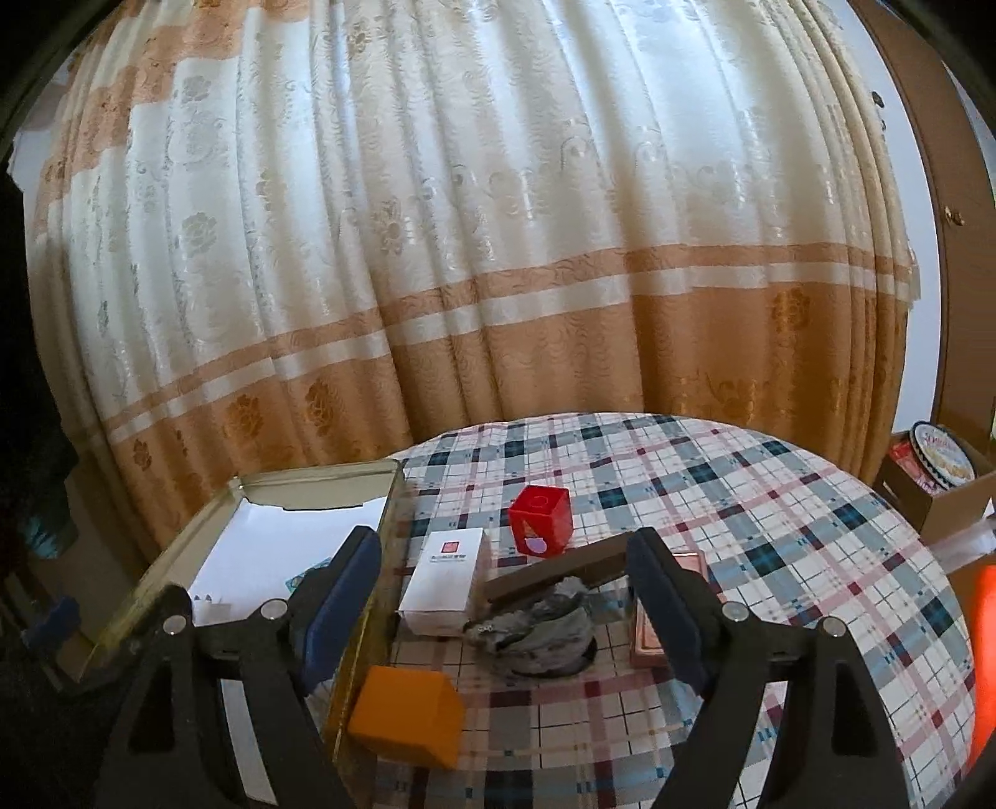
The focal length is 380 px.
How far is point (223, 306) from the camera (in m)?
0.499
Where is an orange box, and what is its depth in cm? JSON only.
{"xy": [408, 716], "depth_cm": 12.2}
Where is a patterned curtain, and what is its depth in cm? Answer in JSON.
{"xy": [498, 280], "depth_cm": 43.6}
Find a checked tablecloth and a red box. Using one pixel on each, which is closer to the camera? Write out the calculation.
Checked tablecloth: pixel (779, 529), depth ≈ 20.7 cm
Red box: pixel (540, 511), depth ≈ 24.5 cm
Depths: 20.7 < 24.5
Closer: checked tablecloth
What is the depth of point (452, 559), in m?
0.234
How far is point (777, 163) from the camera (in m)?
0.394
